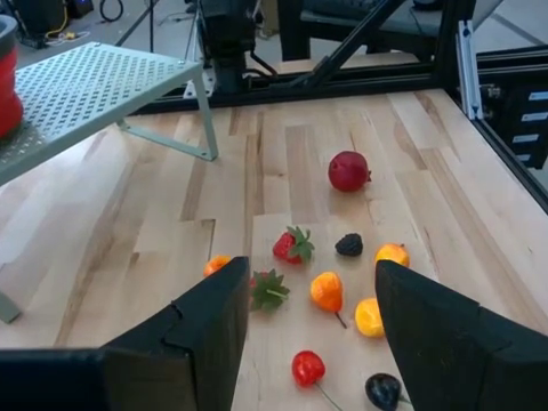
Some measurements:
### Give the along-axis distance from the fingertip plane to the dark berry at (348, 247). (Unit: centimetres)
About 23.3 centimetres.

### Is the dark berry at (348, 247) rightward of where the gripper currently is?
yes

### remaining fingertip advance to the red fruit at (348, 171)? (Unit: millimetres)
The red fruit at (348, 171) is 315 millimetres ahead.

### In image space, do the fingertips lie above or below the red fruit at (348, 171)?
The fingertips appear below the red fruit at (348, 171) in the photo.

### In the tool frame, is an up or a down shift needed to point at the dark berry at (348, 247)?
Go down.

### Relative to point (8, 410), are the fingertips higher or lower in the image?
The fingertips are higher in the image.

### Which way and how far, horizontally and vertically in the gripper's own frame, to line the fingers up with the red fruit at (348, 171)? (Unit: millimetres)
Move the gripper 68 millimetres to the right and 49 millimetres down.

